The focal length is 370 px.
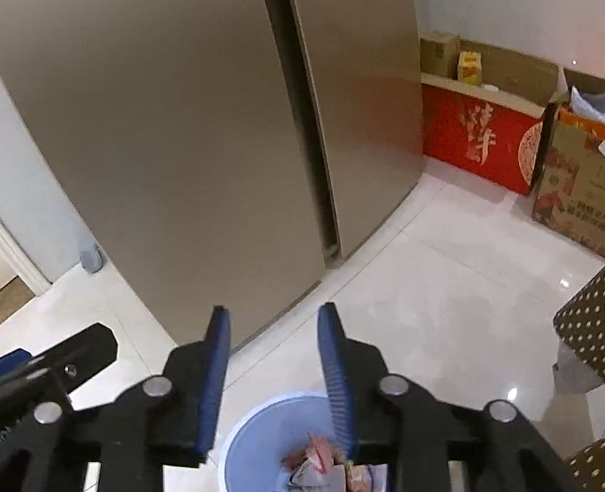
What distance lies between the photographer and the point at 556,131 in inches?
30.65

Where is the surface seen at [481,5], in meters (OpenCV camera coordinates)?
(0.621, -0.783, 0.928)

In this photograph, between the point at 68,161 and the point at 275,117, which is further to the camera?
the point at 275,117

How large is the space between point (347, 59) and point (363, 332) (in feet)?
2.028

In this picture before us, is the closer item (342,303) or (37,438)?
(37,438)

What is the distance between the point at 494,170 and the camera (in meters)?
1.104

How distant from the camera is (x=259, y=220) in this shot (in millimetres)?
718

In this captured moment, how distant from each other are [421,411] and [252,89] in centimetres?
58.0

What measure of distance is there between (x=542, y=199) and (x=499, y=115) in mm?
283

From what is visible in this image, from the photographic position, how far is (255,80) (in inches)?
22.00

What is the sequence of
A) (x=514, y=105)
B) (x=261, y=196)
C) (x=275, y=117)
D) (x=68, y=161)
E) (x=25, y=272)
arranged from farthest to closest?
1. (x=25, y=272)
2. (x=514, y=105)
3. (x=261, y=196)
4. (x=275, y=117)
5. (x=68, y=161)

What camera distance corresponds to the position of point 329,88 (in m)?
0.681

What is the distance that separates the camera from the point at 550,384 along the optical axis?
66.3 centimetres

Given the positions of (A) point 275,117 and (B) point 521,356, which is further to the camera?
(B) point 521,356

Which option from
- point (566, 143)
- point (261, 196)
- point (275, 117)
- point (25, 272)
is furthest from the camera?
point (25, 272)

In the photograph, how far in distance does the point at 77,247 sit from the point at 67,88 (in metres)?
0.994

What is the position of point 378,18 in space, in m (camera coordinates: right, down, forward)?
(0.181, -0.502, 0.700)

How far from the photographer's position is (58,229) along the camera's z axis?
1.093 metres

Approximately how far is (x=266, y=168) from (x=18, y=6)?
0.500 metres

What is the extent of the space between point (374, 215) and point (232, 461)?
0.742 meters

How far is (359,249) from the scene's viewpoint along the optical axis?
1046mm

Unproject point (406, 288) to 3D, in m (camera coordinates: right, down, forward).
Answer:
(0.272, 0.113, 0.929)

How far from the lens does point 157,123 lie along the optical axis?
47.7 cm
